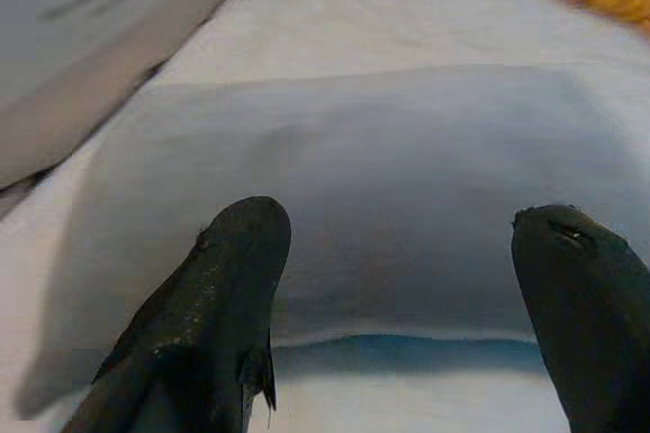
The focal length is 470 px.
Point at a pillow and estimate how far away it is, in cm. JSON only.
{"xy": [400, 174], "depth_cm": 25.2}
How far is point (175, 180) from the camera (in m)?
0.267
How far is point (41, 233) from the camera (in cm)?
42.2
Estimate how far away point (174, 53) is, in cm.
76.0
